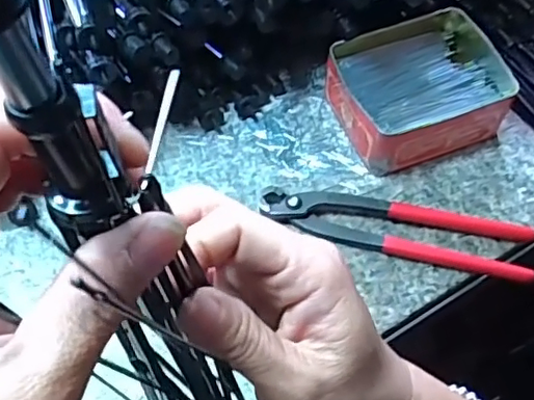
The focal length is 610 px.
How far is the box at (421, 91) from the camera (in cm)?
47.9
